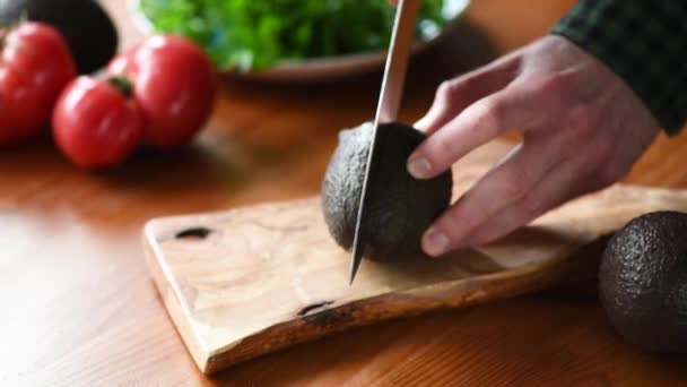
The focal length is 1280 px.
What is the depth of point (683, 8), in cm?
75.5
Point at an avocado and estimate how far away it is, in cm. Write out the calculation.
Pixel: (384, 194)
Endpoints: (361, 126), (402, 258)
Size in the image = √((402 - 361)² + (258 - 126)²) = 138 px
Physical size ≈ 7.2 cm
Depth = focal length × physical size / size in the image = 1280 × 7.2 / 138 = 66.8 cm
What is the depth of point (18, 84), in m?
0.815
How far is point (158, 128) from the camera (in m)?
0.820
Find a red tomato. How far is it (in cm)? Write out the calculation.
Pixel: (170, 87)
Endpoints: (151, 37), (189, 140)
Size in the image = √((189 - 151)² + (140 - 37)²) = 110 px
Physical size ≈ 7.0 cm
Depth = focal length × physical size / size in the image = 1280 × 7.0 / 110 = 81.5 cm
